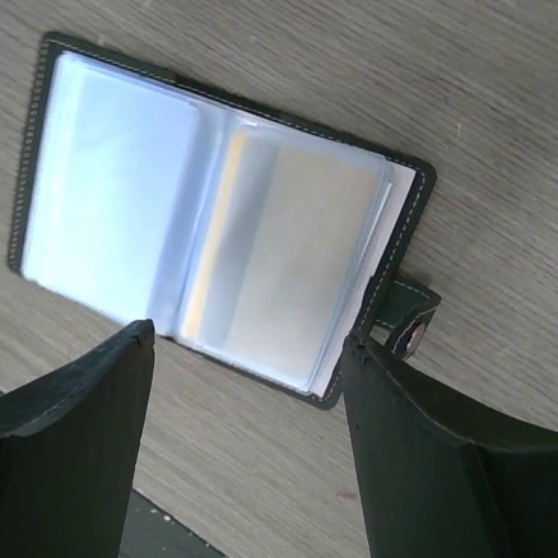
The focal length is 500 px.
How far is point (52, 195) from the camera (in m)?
0.21
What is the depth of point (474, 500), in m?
0.06
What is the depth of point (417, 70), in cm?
16.5
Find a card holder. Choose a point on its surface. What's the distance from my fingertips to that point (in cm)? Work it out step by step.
Where the fingertips would meet: pixel (244, 339), depth: about 14.9 cm
Card holder: pixel (129, 241), depth: about 20.2 cm
Ahead = object depth - fingertip depth = 20.2 - 14.9 = 5.3 cm
Right of the fingertips: about -4.8 cm
Down from the fingertips: about -3.3 cm
Total distance = sqrt(ahead^2 + right^2 + down^2) = sqrt(5.3^2 + (-4.8)^2 + (-3.3)^2) = 7.9 cm
